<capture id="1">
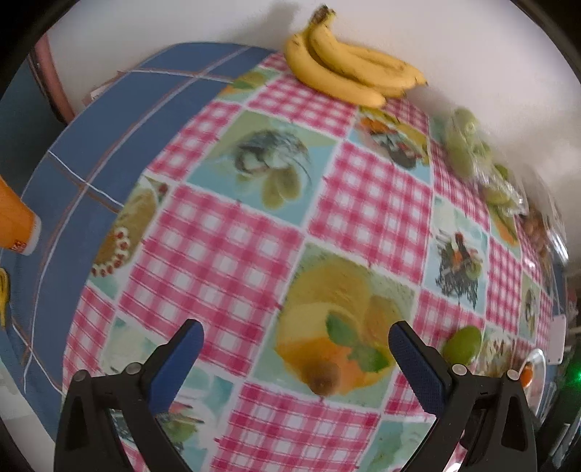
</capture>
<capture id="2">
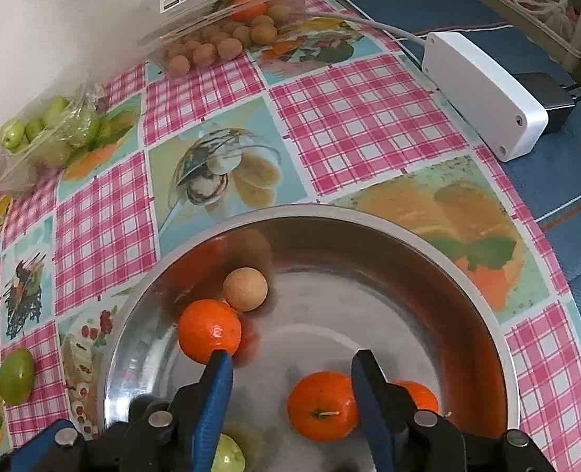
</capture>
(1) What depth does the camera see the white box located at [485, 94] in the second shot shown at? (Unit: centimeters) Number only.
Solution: 18.2
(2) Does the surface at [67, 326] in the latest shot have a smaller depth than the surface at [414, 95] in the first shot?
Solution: Yes.
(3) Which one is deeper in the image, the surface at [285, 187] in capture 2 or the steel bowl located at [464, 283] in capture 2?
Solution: surface at [285, 187] in capture 2
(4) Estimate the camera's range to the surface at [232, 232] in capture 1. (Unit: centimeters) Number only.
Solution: 17.3
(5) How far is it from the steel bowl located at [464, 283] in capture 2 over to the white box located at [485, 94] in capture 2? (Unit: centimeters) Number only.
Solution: 14.3
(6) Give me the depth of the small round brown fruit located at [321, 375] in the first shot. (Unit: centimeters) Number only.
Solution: 13.4
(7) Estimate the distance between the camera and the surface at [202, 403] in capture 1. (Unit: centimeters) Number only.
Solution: 13.1
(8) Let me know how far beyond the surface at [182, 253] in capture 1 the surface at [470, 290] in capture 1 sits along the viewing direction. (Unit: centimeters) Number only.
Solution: 3.7
